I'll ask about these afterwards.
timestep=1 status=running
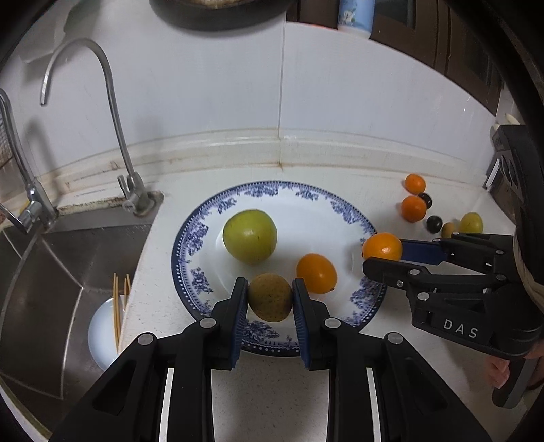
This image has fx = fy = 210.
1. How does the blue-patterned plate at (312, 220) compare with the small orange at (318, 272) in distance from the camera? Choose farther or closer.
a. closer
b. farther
b
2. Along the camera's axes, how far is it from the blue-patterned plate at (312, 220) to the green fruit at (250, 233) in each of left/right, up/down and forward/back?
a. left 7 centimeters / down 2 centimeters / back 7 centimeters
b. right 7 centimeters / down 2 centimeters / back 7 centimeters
a
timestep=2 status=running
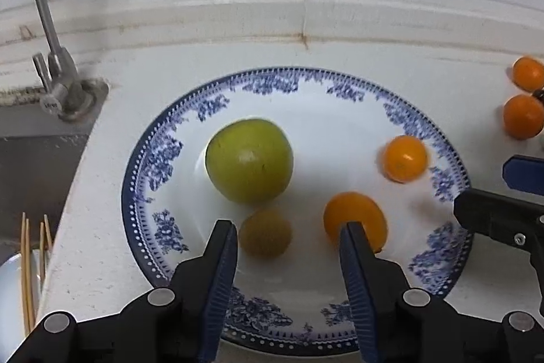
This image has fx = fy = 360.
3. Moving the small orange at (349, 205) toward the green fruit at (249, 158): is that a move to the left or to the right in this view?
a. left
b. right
a
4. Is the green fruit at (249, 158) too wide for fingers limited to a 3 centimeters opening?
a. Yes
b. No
a
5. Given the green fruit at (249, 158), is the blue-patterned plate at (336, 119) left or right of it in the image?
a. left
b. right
b
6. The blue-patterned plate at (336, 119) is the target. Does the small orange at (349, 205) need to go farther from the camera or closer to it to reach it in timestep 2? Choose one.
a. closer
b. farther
b
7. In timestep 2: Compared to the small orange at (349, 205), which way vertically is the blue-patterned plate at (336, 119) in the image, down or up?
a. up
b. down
a
